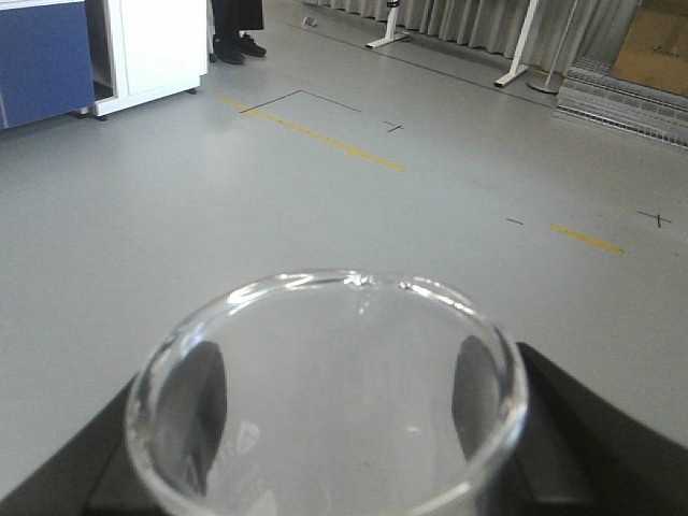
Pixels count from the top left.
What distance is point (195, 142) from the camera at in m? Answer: 2.37
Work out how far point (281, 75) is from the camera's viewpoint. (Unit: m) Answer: 3.27
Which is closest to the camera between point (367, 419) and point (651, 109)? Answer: point (367, 419)
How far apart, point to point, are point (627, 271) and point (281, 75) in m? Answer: 2.23
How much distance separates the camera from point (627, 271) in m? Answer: 1.99
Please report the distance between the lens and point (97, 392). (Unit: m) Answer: 1.25
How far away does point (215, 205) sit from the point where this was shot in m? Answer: 1.97
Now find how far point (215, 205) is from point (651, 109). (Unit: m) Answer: 2.80
